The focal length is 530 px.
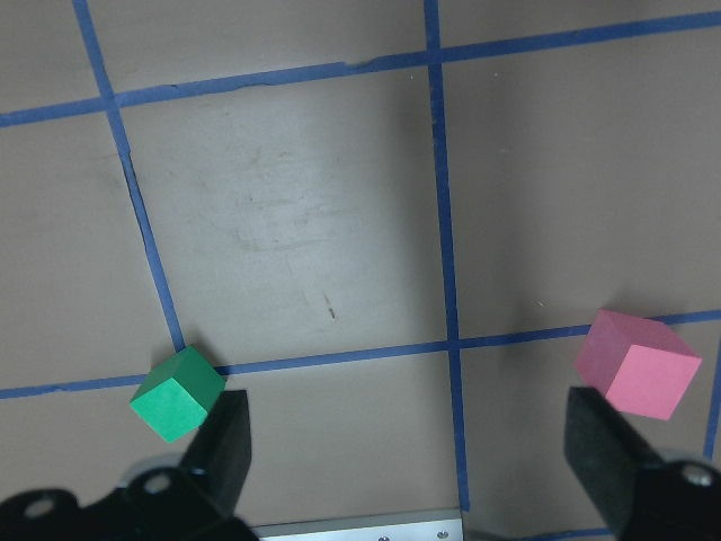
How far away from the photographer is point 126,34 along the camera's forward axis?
368mm

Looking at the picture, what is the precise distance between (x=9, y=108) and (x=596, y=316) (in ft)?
1.617

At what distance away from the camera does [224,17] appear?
364mm

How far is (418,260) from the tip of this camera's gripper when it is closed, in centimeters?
28.1

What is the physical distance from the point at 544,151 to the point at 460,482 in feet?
1.087

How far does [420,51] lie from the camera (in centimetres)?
37.4

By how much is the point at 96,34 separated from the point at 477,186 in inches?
11.67

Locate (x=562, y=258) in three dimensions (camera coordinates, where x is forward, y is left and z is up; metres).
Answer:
(0.436, -0.160, 0.008)

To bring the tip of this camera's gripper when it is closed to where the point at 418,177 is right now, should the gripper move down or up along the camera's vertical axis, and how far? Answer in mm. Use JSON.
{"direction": "up", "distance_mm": 109}

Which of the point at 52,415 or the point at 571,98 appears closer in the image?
the point at 571,98

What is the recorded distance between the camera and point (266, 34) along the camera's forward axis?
0.369 m

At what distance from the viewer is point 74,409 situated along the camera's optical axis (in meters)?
0.489

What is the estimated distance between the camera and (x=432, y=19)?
1.201 ft

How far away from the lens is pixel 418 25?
0.367 m

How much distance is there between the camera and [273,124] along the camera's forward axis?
15.44 inches

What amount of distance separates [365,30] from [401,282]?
0.195 meters

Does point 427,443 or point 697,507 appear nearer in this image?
point 697,507

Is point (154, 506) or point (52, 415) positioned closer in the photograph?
point (154, 506)

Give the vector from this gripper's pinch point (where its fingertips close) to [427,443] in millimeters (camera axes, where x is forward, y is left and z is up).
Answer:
(348, -44, -130)

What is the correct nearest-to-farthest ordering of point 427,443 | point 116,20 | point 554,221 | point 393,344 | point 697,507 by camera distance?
1. point 697,507
2. point 116,20
3. point 554,221
4. point 393,344
5. point 427,443

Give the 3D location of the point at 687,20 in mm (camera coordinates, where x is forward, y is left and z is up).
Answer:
(367, -223, 174)

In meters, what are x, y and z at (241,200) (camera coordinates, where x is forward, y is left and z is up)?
(0.414, 0.101, 0.054)

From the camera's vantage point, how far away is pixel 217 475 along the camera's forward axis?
0.116 meters

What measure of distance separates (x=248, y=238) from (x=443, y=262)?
16.0 centimetres

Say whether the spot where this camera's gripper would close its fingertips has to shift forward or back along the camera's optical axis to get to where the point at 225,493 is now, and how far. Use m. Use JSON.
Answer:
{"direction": "back", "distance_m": 0.038}

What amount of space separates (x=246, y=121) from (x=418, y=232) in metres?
0.158

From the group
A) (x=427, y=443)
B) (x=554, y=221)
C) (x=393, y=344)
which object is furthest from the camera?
(x=427, y=443)
